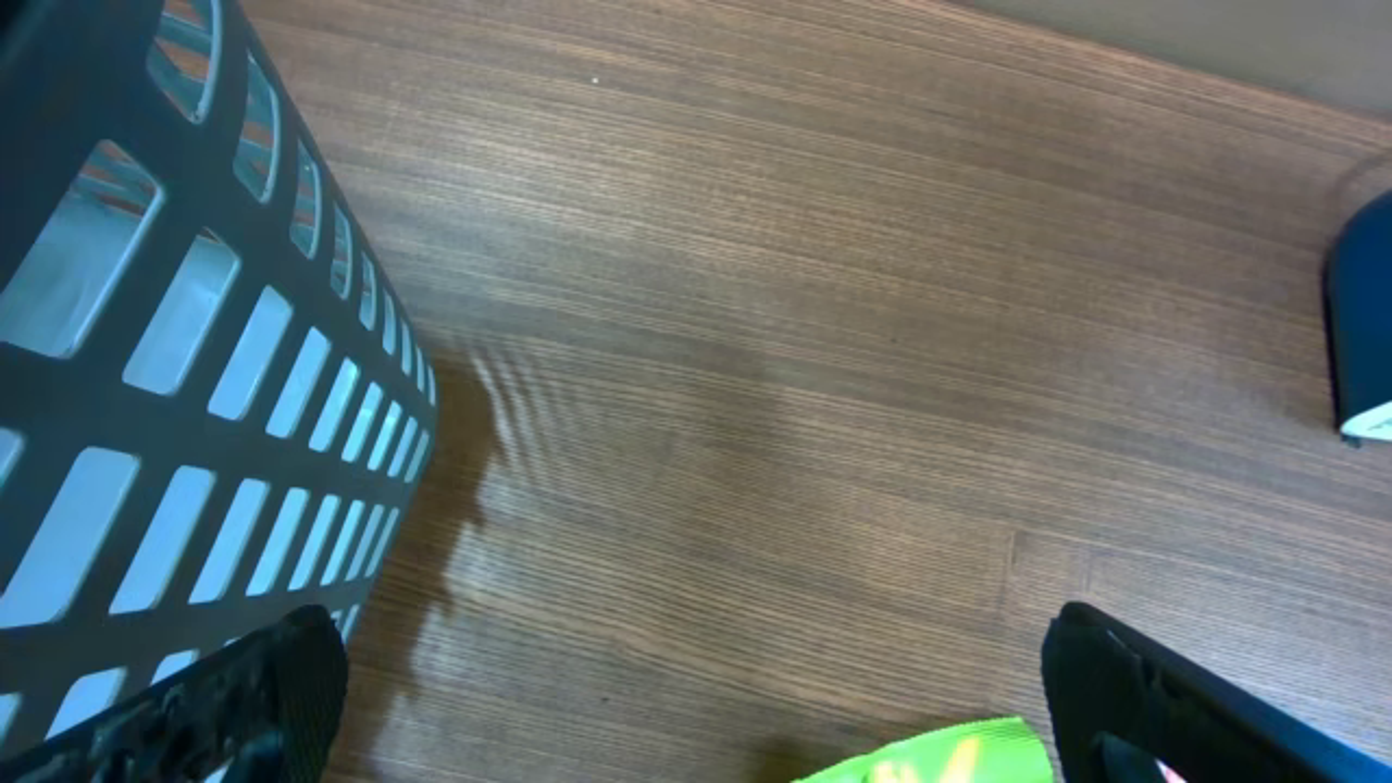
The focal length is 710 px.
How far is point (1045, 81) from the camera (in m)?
0.392
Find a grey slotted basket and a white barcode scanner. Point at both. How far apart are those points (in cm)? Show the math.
Grey slotted basket: pixel (177, 199), depth ~ 10.6 cm
White barcode scanner: pixel (1360, 259), depth ~ 34.0 cm
Difference in the image plane ~ 40.3 cm
Depth difference = 34.0 - 10.6 = 23.4 cm
Straight-line distance = sqrt(difference in the image plane**2 + depth difference**2) = sqrt(40.3**2 + 23.4**2) = 46.6 cm
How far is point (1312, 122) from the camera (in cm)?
39.4
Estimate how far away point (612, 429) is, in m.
0.330
